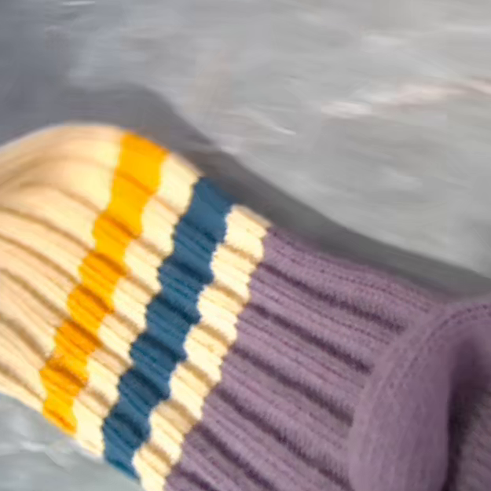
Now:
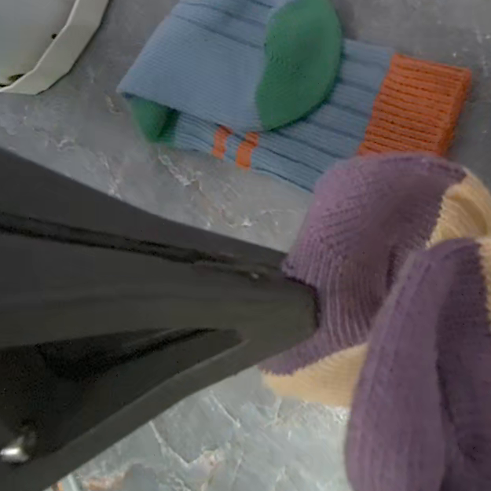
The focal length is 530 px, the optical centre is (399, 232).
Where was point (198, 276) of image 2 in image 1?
moved
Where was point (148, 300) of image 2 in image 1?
moved
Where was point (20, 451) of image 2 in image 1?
moved
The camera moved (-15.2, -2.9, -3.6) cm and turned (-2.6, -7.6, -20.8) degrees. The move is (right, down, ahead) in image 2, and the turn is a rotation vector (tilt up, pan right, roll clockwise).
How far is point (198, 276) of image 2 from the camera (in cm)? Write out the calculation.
In image 1: it moved, so can't triangulate
Depth: about 10.6 cm
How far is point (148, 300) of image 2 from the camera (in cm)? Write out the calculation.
In image 1: it moved, so can't triangulate
Depth: about 9.9 cm
